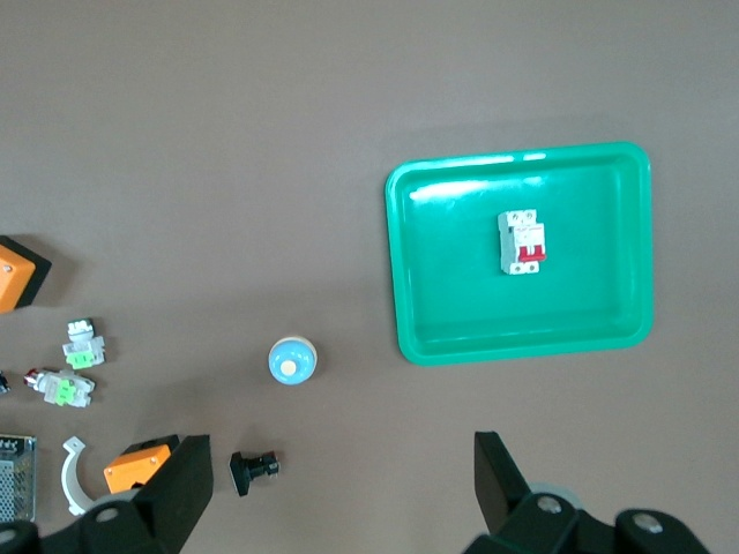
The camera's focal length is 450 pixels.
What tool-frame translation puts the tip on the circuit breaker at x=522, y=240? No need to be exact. right by 19 cm, up by 6 cm, forward by 37 cm
